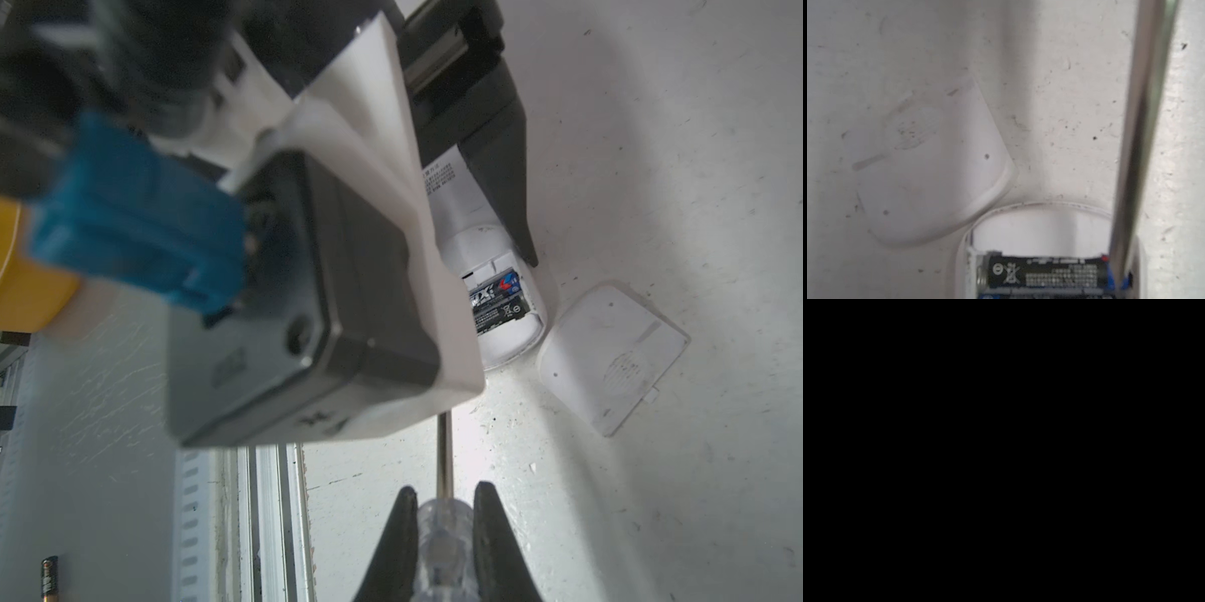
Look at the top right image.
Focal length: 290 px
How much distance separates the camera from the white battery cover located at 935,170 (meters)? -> 0.097 m.
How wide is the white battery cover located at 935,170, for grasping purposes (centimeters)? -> 5.3 cm.
